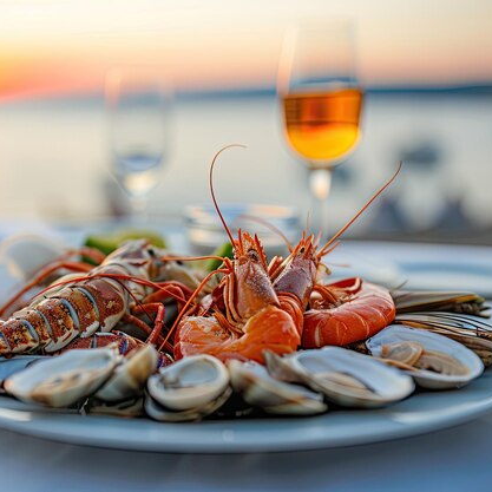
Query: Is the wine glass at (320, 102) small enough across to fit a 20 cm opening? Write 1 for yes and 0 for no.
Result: 1
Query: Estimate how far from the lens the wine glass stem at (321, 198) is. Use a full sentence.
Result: The depth of the wine glass stem at (321, 198) is 97.3 cm.
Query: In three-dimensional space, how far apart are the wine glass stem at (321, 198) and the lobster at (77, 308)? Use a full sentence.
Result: The real-world distance between the wine glass stem at (321, 198) and the lobster at (77, 308) is approximately 33.4 cm.
